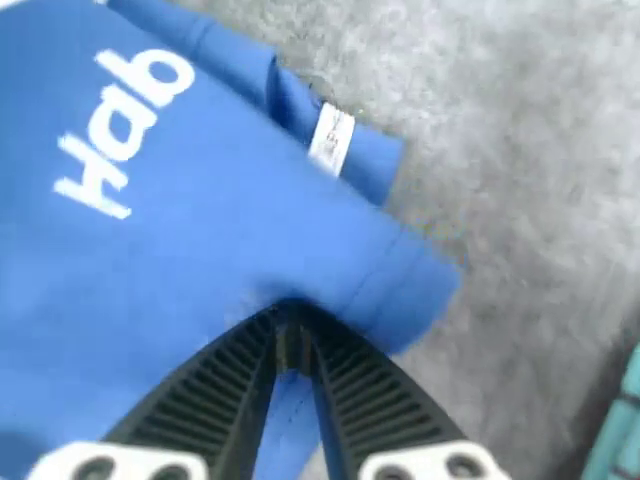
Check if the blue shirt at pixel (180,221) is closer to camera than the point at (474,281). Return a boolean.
True
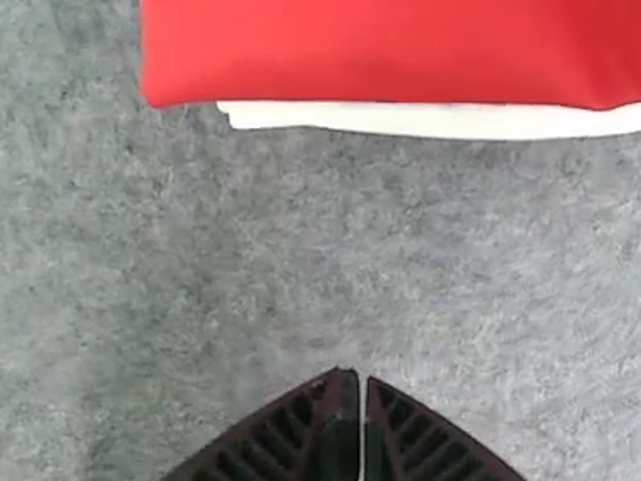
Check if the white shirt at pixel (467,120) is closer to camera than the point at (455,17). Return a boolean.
False
